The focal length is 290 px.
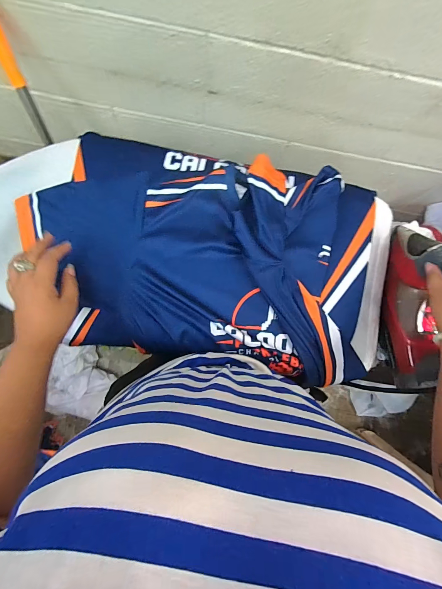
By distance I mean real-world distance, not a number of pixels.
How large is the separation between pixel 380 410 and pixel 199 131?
1219 mm

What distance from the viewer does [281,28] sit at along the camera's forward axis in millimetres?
469

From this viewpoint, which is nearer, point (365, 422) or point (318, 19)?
point (318, 19)

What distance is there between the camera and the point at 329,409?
123.7 cm

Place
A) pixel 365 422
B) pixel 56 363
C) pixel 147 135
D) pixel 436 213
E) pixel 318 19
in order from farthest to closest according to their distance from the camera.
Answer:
pixel 365 422 > pixel 56 363 > pixel 436 213 > pixel 147 135 > pixel 318 19

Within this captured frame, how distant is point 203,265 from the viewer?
0.484 metres

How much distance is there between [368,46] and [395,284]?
363 millimetres

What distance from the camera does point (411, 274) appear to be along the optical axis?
511 mm

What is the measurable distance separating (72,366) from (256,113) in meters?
1.005

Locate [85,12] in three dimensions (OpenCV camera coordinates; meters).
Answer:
(-0.208, -0.426, 0.478)

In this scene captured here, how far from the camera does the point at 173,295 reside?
1.575 ft

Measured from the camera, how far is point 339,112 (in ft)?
1.989

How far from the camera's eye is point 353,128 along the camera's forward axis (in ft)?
2.124

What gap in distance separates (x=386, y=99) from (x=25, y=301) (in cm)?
67.9

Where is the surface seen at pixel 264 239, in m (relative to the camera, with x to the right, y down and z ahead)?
(0.068, -0.085, 0.479)

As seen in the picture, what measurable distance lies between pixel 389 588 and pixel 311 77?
65.4 centimetres

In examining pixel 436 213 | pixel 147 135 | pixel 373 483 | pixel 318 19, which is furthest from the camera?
pixel 436 213

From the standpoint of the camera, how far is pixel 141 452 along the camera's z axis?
153mm

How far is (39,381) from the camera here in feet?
1.151

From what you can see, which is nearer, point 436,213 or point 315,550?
point 315,550

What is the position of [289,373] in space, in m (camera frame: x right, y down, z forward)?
(0.116, 0.140, 0.498)

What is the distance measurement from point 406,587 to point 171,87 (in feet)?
2.395

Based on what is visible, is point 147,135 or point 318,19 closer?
point 318,19
